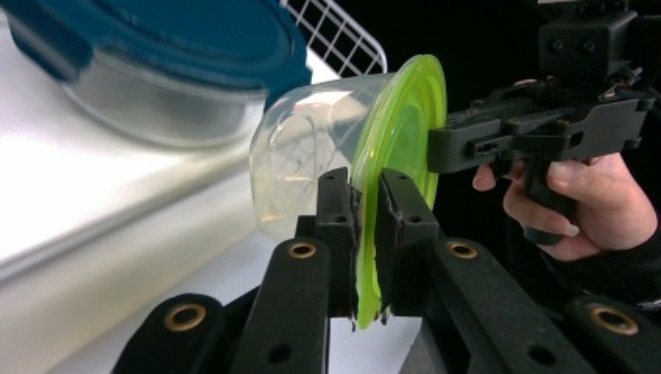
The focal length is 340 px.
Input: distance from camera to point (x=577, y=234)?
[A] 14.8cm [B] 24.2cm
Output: [B]
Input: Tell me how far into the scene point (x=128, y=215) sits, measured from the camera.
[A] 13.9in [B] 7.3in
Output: [A]
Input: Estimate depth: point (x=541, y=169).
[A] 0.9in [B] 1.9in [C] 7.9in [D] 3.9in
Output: [C]
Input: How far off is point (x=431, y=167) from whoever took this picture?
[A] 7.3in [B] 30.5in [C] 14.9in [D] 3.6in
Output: [A]
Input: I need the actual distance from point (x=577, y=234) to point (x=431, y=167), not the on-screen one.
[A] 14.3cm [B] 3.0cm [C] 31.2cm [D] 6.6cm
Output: [A]
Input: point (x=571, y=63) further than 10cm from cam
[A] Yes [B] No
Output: [A]
